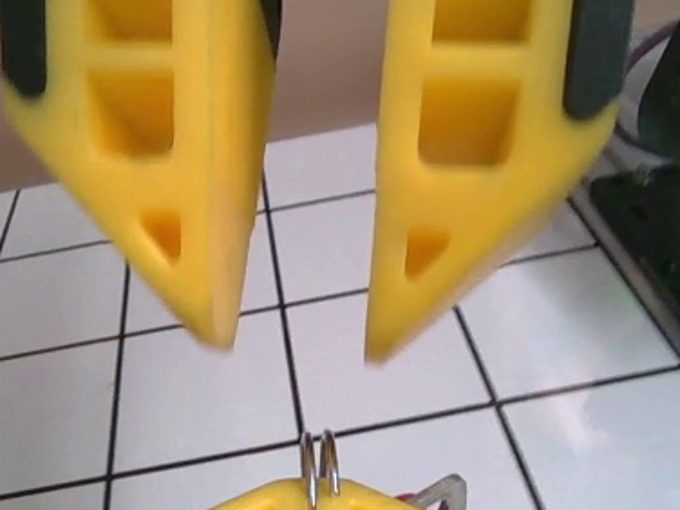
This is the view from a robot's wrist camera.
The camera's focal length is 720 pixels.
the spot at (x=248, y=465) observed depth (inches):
13.9
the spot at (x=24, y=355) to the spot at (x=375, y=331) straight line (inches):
15.8
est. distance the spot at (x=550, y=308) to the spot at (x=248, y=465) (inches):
7.5
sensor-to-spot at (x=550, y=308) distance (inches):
16.3
